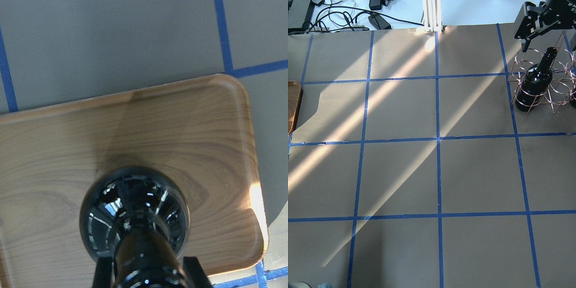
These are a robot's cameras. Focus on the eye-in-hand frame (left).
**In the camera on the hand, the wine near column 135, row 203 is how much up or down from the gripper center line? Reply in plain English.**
The TCP, moving up or down in the tool frame to center on the wine near column 135, row 203, needs to go 29 mm up.

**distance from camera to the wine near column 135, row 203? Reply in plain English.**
The picture puts the wine near column 135, row 203 at a depth of 195 mm.

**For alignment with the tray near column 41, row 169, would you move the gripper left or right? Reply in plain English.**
To reach the tray near column 41, row 169, the hand has to go left.

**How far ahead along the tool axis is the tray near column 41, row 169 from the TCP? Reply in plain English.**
In the pointing direction, the distance still to close between the jaws and the tray near column 41, row 169 is 195 mm.

